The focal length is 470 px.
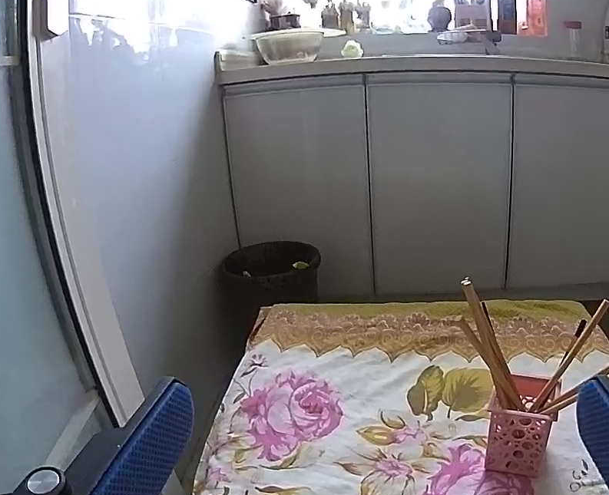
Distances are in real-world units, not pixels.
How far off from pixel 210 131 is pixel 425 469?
3.220 feet

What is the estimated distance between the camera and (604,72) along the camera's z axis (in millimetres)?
1057

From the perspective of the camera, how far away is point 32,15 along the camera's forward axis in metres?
0.368

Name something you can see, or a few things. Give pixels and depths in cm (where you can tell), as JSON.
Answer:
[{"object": "black waste bin", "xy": [270, 270]}, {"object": "pink perforated holder", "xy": [516, 431], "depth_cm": 44.9}]

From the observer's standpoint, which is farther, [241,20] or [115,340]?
[241,20]

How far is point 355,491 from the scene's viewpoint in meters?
0.488

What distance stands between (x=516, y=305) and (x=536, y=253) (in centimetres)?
58.7

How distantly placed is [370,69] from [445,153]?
30.9 centimetres

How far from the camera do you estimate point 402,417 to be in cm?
59.5

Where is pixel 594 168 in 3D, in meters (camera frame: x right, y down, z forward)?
(0.828, -0.235, 1.170)

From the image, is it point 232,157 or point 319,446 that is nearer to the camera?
point 319,446

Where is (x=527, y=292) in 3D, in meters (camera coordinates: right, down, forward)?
(0.688, 0.140, 1.350)

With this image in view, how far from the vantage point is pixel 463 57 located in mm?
1123

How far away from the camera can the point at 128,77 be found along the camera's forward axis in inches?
30.82

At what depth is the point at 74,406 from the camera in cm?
46.1

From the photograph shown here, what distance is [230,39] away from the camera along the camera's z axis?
1336mm

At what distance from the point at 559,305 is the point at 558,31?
1.277 metres

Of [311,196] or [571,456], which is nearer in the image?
[571,456]
